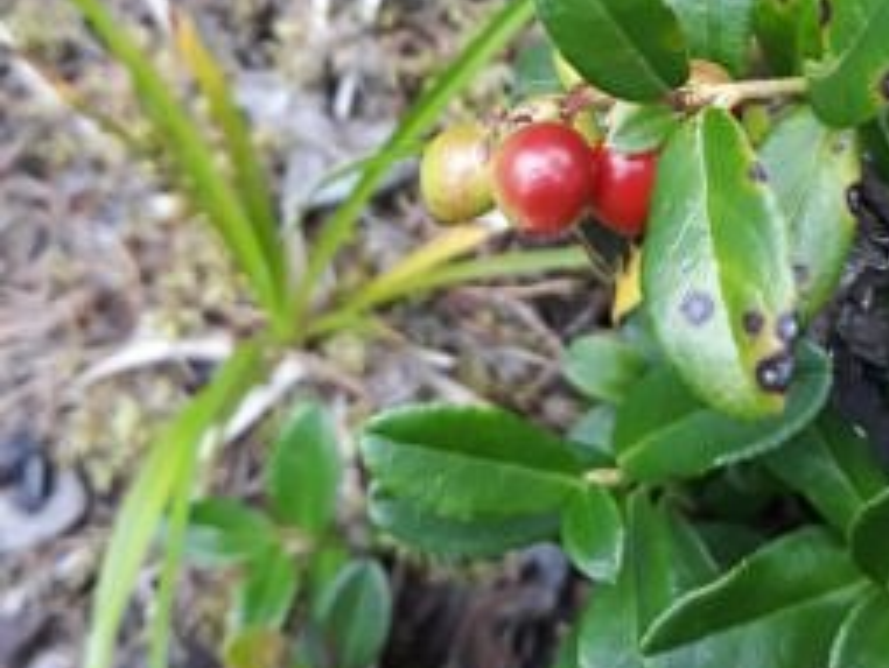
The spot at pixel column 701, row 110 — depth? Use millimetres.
243
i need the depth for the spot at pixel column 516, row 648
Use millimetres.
306
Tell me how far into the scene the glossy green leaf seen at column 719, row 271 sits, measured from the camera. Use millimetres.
236
